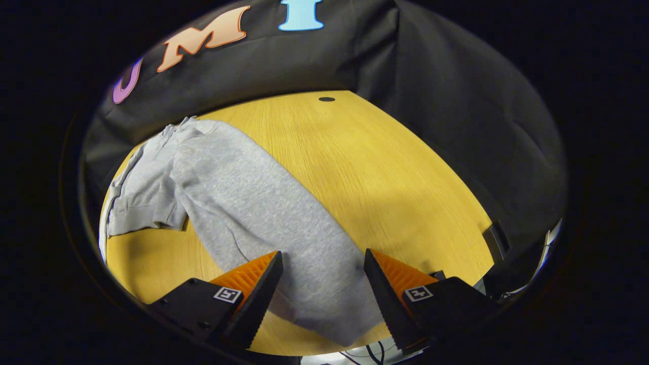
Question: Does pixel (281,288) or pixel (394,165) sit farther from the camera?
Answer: pixel (394,165)

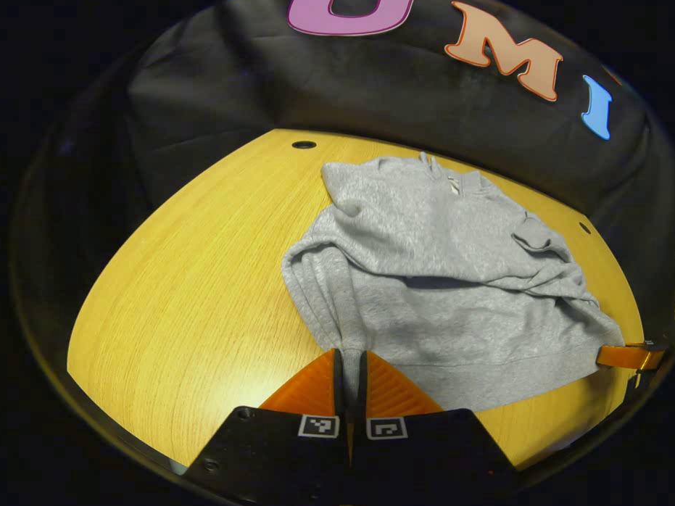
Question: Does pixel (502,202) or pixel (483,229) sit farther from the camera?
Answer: pixel (502,202)

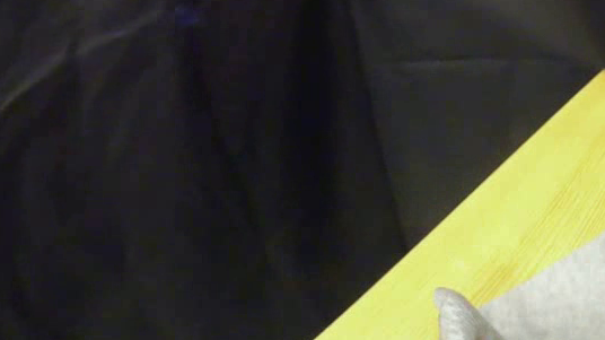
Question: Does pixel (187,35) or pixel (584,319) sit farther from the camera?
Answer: pixel (187,35)

